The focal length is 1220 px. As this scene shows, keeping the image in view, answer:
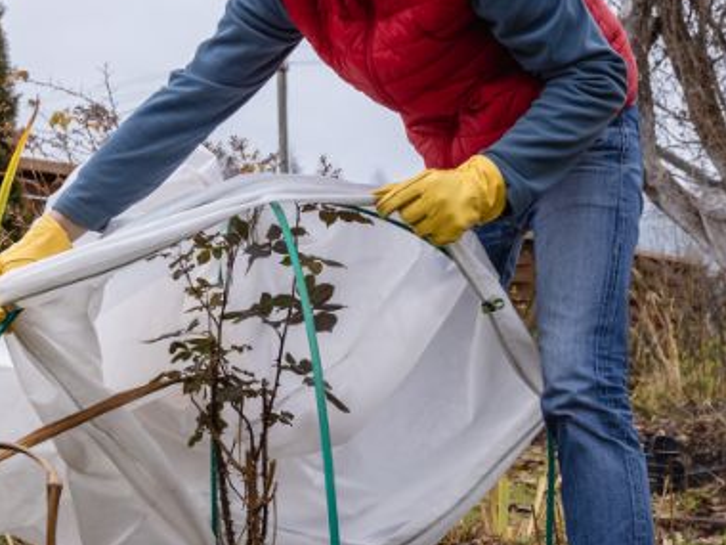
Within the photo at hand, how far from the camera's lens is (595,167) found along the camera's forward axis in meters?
1.86

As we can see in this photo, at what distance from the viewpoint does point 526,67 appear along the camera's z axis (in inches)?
71.3

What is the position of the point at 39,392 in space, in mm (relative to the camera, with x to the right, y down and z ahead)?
(-488, 181, 1830)

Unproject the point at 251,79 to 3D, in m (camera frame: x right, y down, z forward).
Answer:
(-0.19, -0.34, 2.11)

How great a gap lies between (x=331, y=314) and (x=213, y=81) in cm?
53

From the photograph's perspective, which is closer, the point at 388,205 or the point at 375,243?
the point at 388,205

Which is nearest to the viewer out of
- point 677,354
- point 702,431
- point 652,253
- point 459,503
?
point 459,503

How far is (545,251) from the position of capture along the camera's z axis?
1.88 metres

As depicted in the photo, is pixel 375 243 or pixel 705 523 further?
pixel 705 523

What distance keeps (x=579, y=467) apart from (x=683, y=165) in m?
4.22

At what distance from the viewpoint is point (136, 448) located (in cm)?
194

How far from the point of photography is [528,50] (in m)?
1.76

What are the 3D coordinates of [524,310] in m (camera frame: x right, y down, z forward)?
(0.63, 0.15, 4.86)

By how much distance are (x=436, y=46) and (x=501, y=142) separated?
196mm

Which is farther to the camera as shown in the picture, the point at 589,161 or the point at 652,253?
the point at 652,253

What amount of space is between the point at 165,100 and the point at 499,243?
2.03 ft

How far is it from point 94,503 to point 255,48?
810 mm

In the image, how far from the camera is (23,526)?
2044 millimetres

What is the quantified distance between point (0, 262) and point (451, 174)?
0.74 m

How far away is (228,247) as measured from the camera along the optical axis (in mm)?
1839

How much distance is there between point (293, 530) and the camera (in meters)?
2.11

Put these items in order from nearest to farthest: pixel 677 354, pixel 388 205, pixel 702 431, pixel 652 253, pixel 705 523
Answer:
pixel 388 205 → pixel 705 523 → pixel 702 431 → pixel 677 354 → pixel 652 253

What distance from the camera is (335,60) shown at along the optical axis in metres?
2.01
